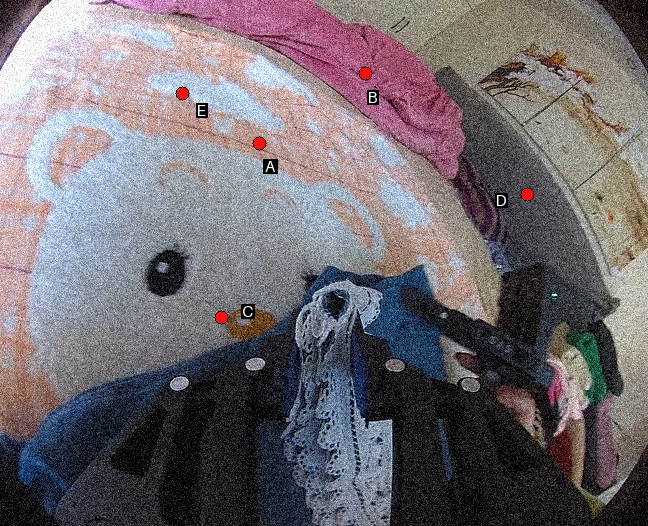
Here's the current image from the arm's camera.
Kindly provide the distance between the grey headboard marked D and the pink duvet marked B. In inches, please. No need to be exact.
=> 46
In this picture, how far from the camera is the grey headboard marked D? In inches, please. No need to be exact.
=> 41
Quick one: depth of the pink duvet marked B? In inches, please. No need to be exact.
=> 23
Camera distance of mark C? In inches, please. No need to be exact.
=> 5
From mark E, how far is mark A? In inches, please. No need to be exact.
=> 4
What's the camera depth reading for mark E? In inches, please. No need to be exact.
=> 7
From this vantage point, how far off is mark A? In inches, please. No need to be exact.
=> 9
